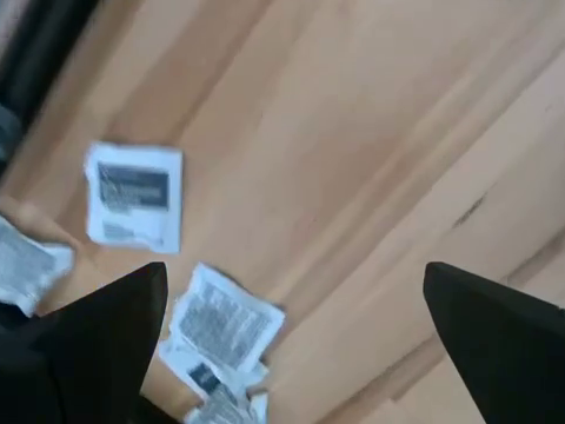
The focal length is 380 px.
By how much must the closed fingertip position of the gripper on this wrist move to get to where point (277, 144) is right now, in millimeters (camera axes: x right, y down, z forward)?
(-8, -53, 77)

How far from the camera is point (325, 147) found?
185mm

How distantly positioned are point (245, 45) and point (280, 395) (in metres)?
0.191

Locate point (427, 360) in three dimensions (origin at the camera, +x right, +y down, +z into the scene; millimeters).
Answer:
(79, 81, 209)

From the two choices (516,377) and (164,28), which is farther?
(164,28)

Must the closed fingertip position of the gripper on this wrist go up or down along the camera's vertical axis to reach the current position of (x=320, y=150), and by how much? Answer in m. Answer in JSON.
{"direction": "up", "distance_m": 0.050}

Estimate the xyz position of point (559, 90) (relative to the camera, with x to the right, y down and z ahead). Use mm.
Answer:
(121, -53, 171)

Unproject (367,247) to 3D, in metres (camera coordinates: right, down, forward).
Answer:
(0.043, 0.018, 0.196)

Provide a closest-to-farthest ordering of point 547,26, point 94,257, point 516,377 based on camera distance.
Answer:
point 516,377
point 547,26
point 94,257

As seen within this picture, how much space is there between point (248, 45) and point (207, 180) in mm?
68

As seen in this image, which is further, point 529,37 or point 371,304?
point 371,304

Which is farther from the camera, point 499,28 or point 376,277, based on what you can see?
point 376,277

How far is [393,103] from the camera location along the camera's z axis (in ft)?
0.583

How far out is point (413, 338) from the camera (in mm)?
206

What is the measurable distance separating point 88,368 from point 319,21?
163 mm

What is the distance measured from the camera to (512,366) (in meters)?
0.077

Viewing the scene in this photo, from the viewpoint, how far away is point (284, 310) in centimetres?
20.8

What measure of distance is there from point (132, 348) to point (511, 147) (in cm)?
17.8

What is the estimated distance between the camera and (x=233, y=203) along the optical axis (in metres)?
0.196

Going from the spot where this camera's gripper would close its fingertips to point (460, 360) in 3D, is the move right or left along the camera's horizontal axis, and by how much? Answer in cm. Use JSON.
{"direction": "right", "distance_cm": 3.8}

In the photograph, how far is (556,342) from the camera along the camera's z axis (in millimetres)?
67

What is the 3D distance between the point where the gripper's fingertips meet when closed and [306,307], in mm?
103

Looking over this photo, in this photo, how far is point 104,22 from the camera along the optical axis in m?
0.179

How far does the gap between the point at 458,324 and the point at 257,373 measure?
0.489 feet

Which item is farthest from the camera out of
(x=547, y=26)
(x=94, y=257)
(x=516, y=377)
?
(x=94, y=257)

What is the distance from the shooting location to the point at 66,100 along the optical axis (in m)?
0.189
